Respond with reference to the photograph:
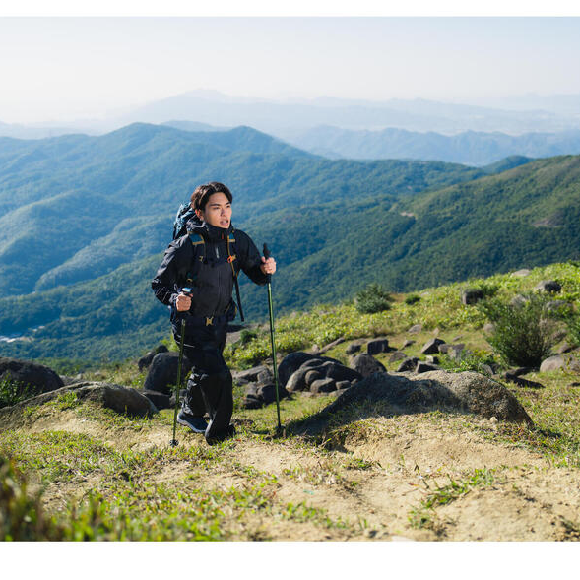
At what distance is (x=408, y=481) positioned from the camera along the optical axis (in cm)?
387

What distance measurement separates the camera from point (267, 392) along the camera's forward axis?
9281 millimetres

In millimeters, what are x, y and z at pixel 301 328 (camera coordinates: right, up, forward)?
(369, -1172, 16557)

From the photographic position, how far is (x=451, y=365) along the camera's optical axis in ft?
29.4

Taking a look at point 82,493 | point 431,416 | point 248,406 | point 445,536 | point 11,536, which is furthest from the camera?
point 248,406

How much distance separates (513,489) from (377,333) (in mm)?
10190

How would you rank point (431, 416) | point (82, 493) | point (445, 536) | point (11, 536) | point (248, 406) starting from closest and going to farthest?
point (11, 536) < point (445, 536) < point (82, 493) < point (431, 416) < point (248, 406)

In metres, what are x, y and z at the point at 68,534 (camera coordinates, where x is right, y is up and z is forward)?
(-0.89, -0.98, 2.27)

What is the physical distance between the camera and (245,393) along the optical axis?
9497mm

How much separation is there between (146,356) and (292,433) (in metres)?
10.5

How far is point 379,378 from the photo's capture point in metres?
5.98

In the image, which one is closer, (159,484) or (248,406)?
(159,484)

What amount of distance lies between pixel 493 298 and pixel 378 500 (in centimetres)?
1000

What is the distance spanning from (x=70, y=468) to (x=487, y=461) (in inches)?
127

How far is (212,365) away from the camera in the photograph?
550cm

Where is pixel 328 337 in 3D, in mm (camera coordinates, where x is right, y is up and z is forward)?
(1021, -1250, 14297)

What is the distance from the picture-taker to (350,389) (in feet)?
19.8

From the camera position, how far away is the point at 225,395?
5.50 m

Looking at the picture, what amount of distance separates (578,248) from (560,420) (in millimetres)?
81289

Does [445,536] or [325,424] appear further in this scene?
[325,424]

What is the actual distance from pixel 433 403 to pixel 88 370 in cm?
1355

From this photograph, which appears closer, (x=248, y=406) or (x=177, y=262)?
(x=177, y=262)

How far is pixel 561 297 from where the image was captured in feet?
37.9
